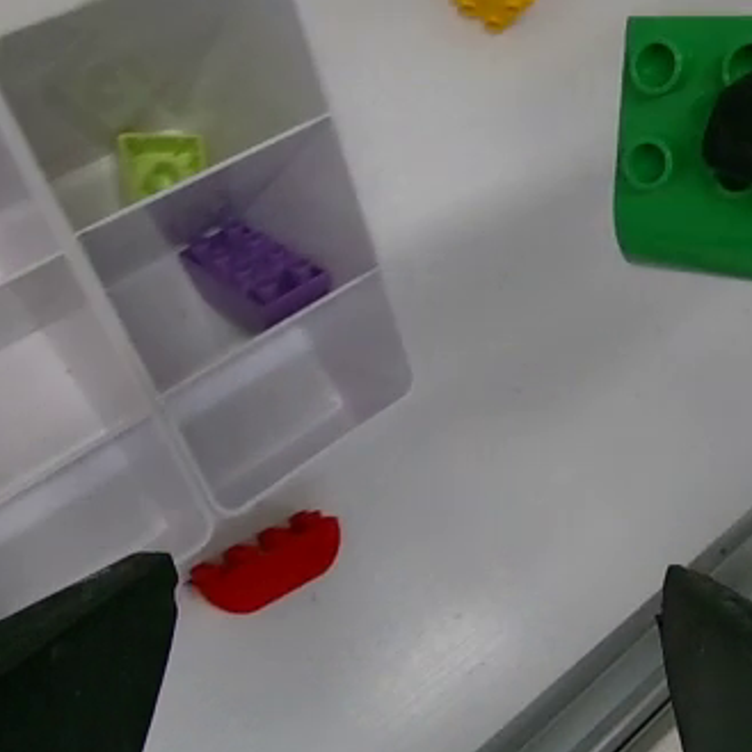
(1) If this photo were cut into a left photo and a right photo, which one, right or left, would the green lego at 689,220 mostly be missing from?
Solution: Left
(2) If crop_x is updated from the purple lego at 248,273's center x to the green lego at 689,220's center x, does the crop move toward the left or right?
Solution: Right
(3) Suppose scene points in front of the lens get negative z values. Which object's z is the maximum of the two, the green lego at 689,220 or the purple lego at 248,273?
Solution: The green lego
